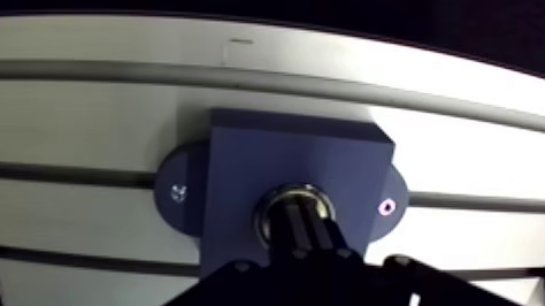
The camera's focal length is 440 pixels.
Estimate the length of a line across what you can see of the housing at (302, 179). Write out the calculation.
Real size ≈ 10.3 cm
Edge pixels: (155, 200), (394, 167)
Apparent size = √((394 − 155)² + (200 − 167)²) = 241 px
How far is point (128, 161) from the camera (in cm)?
19.5
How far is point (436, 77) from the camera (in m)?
0.180
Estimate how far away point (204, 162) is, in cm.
18.5
